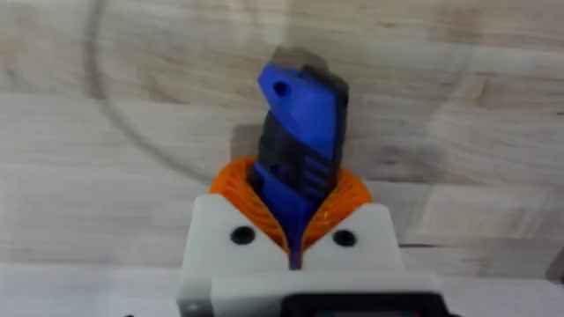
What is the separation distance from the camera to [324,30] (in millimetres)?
170

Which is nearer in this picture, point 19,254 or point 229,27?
point 229,27

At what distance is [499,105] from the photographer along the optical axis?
0.640ft

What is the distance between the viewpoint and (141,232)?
0.230m

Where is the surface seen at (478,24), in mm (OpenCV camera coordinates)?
(103, -69, 172)

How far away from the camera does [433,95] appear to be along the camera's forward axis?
0.190m

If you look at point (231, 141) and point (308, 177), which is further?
point (231, 141)

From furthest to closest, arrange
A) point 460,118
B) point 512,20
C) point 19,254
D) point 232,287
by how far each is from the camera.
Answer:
1. point 19,254
2. point 460,118
3. point 512,20
4. point 232,287

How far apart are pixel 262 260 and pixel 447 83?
145mm

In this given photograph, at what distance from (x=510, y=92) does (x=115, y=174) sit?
0.249 m

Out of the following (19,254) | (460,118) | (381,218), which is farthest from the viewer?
(19,254)

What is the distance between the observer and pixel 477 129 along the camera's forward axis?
0.202m

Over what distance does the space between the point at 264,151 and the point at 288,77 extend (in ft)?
0.134

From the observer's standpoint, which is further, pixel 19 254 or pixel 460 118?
pixel 19 254

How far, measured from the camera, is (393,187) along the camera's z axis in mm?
220

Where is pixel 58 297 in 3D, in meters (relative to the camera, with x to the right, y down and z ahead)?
(-0.182, 0.115, 0.258)

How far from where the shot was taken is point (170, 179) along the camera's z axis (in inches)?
8.26

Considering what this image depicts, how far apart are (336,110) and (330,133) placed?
1.2 centimetres

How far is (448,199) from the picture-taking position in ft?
0.747

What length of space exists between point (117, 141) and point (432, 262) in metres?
0.246

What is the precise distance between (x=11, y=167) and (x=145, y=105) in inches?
3.89

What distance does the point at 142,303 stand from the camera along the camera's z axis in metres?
0.266

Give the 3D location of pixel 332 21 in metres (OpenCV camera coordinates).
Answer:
(0.024, -0.069, 0.168)
